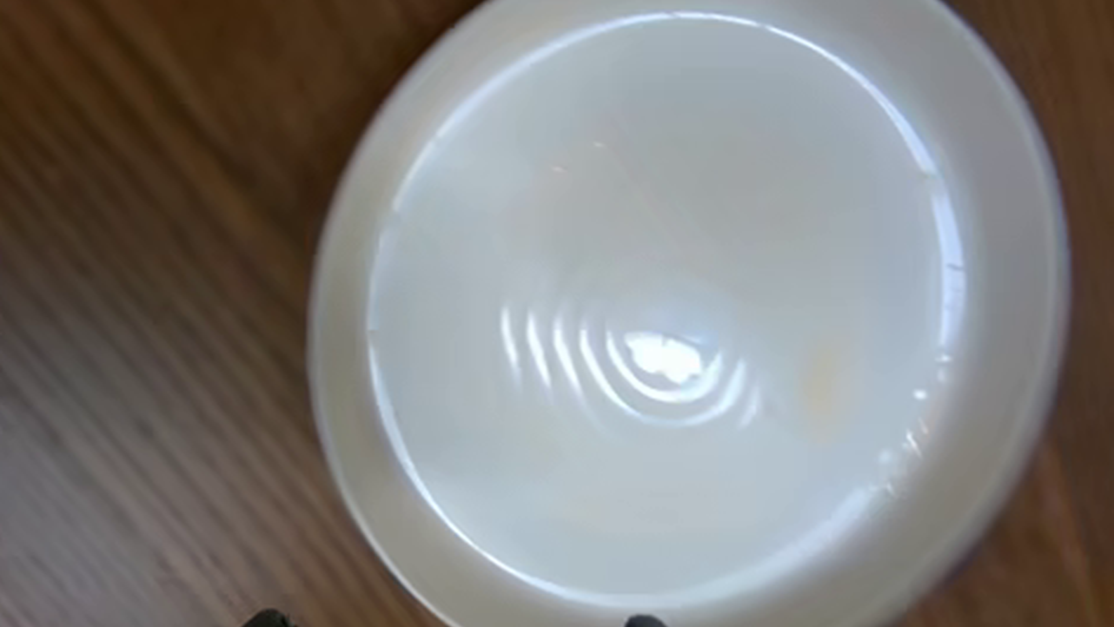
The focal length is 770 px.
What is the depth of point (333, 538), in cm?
21.5
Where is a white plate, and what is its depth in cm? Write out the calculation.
Position in the image: (693, 281)
Edge pixels: (314, 320), (1063, 320)
Span in the image = 1063 - 314 = 749 px
True span ≈ 20.5 cm
Depth = focal length * true span / span in the image = 770 * 20.5 / 749 = 21.1 cm
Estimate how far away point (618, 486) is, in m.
0.204
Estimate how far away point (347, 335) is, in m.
0.188
